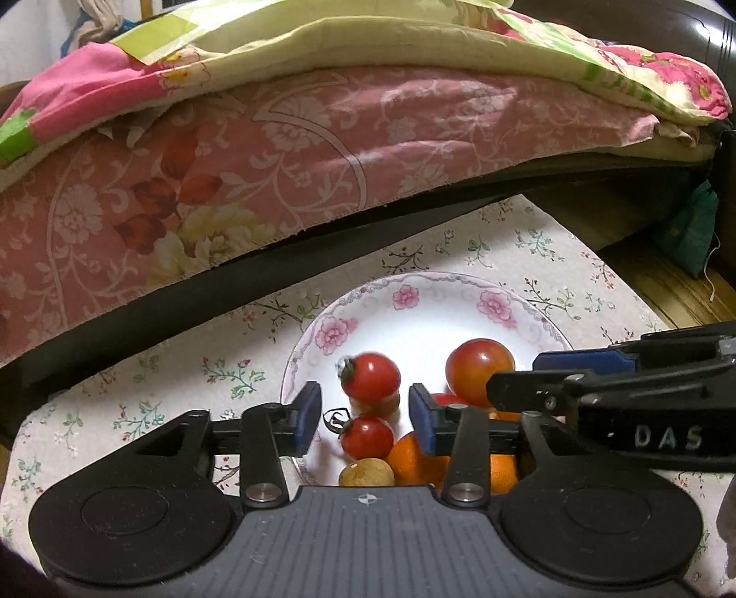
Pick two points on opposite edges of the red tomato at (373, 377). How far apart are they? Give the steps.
Physical size ≈ 2.8 cm
Edges: (341, 385), (399, 371)
Apparent size = √((399 - 341)² + (385 - 371)²) = 60 px
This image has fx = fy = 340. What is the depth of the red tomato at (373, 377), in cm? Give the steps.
Depth = focal length × physical size / apparent size = 340 × 2.8 / 60 = 15.9 cm
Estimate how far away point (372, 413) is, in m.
0.179
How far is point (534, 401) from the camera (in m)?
0.124
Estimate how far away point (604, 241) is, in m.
0.489
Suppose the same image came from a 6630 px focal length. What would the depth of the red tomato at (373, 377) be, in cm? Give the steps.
Depth = focal length × physical size / apparent size = 6630 × 2.8 / 60 = 309.4 cm
